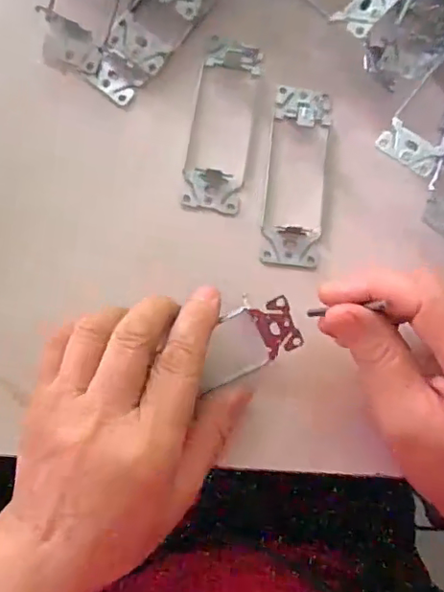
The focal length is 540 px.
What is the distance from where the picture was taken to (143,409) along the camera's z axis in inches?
9.52

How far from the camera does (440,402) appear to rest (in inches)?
9.16

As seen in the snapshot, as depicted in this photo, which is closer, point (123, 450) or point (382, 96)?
point (123, 450)

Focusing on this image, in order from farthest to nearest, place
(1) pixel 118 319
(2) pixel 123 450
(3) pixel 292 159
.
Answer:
1. (3) pixel 292 159
2. (1) pixel 118 319
3. (2) pixel 123 450

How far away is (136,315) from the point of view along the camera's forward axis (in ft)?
0.84

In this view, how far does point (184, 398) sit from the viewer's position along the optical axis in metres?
0.25

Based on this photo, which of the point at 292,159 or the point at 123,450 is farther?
the point at 292,159

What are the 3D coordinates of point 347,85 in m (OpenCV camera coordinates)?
(0.076, -0.126, 0.327)

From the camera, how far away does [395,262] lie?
0.969 feet

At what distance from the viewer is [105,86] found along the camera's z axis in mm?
320

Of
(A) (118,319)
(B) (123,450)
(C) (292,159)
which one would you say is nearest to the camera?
(B) (123,450)

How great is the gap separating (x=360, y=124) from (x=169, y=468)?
22.3cm

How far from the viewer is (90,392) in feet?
0.80

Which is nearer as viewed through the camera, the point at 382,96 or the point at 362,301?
the point at 362,301

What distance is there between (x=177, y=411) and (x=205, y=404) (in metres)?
0.04

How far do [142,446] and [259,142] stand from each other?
0.603 ft

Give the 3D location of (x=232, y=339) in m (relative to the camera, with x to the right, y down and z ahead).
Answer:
(0.006, 0.026, 0.321)

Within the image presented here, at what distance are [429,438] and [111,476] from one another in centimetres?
14.1

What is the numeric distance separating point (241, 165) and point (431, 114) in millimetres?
119

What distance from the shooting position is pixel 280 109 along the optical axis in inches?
12.45

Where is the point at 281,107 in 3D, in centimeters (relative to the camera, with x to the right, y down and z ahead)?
(3.5, -11.0, 31.7)

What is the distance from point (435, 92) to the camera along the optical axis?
12.59 inches

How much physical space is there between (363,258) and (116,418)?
160 mm
